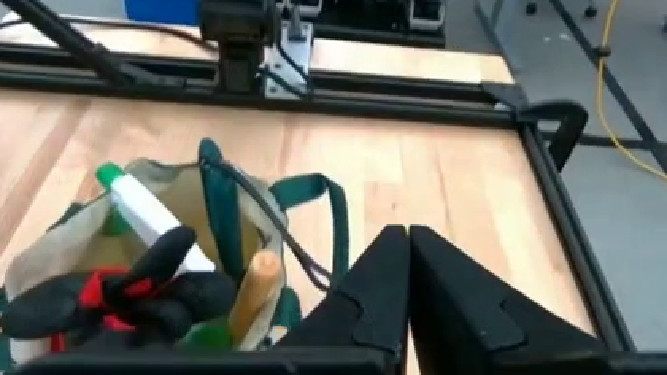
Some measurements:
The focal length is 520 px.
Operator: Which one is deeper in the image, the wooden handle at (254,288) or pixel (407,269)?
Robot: wooden handle at (254,288)
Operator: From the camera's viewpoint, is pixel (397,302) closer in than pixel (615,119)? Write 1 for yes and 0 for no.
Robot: 1
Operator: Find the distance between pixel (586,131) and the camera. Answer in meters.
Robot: 2.14
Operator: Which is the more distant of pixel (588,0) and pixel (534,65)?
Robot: pixel (588,0)
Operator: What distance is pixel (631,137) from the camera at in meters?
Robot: 2.15
